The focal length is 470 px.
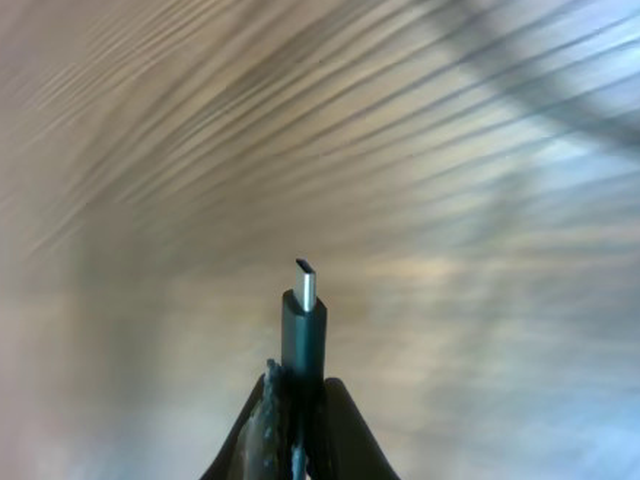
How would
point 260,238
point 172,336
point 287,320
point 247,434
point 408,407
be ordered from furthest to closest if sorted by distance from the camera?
point 172,336, point 260,238, point 408,407, point 287,320, point 247,434

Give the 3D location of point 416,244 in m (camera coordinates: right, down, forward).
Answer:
(0.037, 0.002, 0.183)

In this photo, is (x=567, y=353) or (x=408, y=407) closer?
(x=567, y=353)

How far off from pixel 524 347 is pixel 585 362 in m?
0.02

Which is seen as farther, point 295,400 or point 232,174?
point 232,174

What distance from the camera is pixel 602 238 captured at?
143 millimetres

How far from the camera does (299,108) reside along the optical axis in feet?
0.67

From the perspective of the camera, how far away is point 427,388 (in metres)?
0.19

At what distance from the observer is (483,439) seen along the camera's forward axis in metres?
0.18

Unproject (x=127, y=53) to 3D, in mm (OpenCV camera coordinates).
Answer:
(-113, -110, 274)

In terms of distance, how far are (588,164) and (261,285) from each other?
6.18 inches

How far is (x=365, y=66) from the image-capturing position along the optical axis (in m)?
0.18

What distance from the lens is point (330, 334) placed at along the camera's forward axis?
8.71 inches

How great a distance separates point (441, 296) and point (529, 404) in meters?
0.05

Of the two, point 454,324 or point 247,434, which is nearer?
point 247,434

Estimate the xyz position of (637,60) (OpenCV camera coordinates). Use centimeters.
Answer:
(8.7, -4.9, 12.8)

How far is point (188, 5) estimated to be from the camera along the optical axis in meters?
0.23

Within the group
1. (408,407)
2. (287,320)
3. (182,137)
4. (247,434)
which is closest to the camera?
(247,434)

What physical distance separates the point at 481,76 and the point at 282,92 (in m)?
0.09

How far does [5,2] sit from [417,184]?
37.8 centimetres

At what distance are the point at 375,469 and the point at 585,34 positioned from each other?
13.4cm

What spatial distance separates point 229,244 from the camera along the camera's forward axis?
9.94 inches

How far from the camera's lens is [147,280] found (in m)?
0.31
